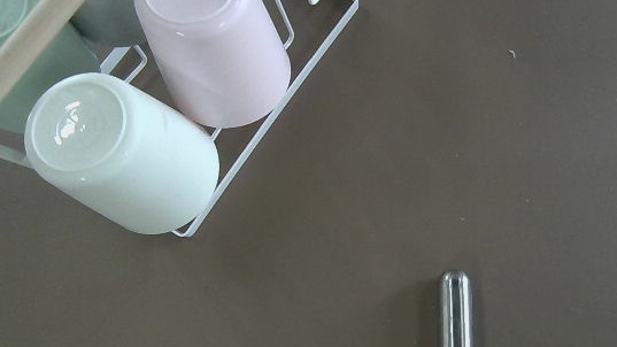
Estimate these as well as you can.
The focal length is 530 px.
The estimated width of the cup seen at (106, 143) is 6.3 cm.
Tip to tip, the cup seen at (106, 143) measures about 9.9 cm.
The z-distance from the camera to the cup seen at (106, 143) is 24.4 cm.
